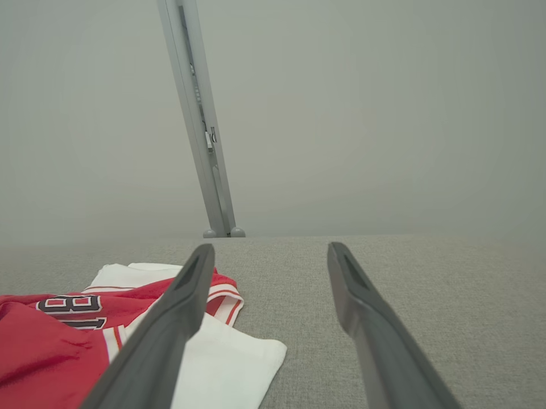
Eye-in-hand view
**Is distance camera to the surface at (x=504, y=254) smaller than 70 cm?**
Yes.

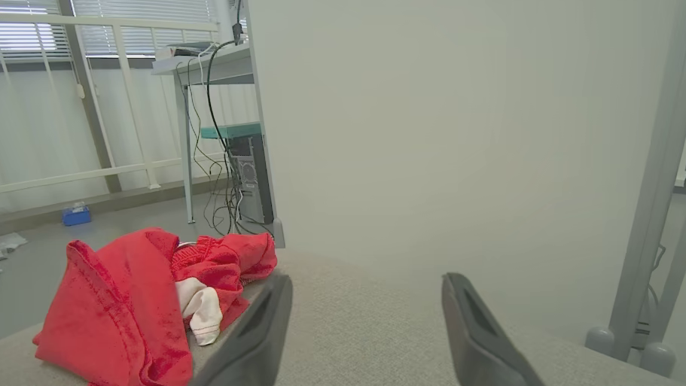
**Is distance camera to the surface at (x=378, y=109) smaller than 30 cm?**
No.

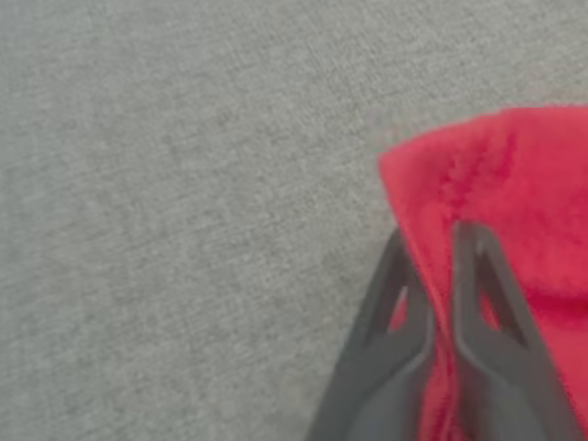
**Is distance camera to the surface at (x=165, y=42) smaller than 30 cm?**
Yes.

